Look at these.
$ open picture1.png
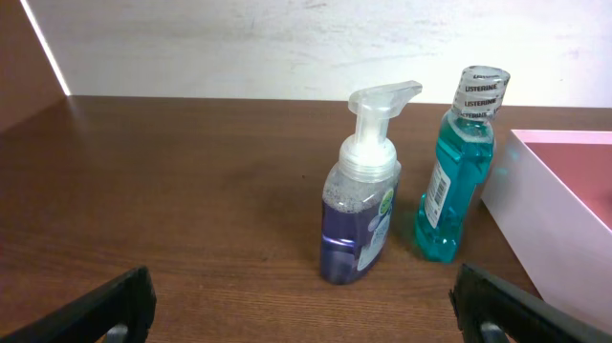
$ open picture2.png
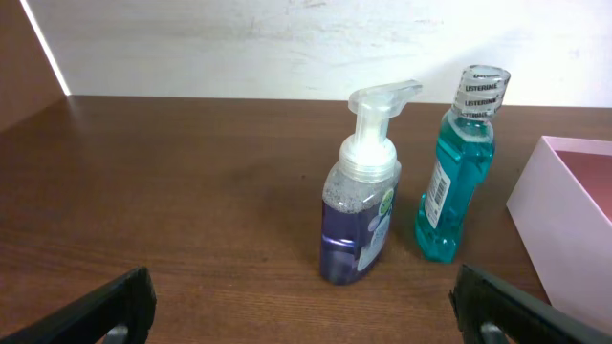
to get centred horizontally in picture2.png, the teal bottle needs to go left.
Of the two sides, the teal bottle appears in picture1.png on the right.
